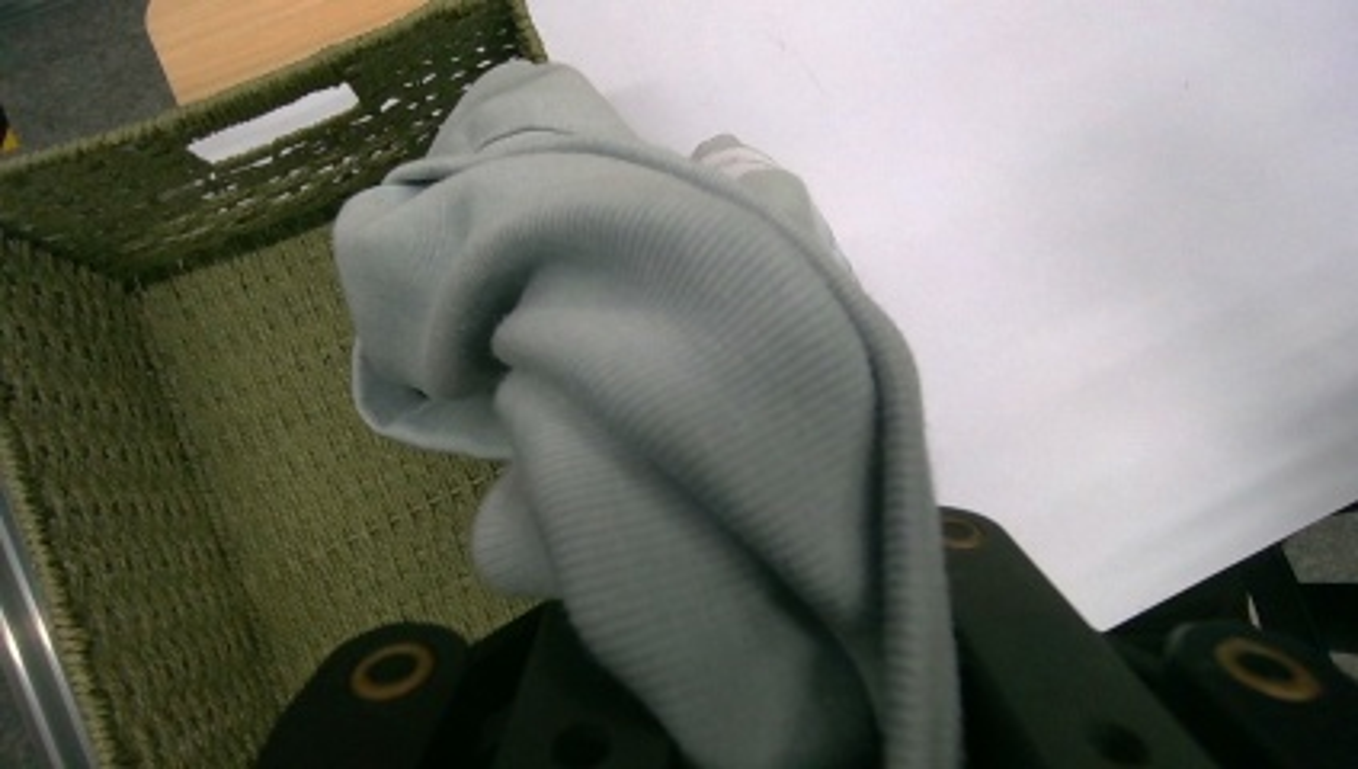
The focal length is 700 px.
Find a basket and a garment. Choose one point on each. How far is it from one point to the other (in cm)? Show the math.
Basket: at (241, 533), depth ~ 37.1 cm
Garment: at (626, 331), depth ~ 6.8 cm
Gap in the image plane ~ 24.5 cm
Depth gap = 37.1 - 6.8 = 30.3 cm
Total distance = sqrt(gap in the image plane**2 + depth gap**2) = sqrt(24.5**2 + 30.3**2) = 39.0 cm
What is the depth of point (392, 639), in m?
0.070
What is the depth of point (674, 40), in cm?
42.3
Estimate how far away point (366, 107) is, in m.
0.332
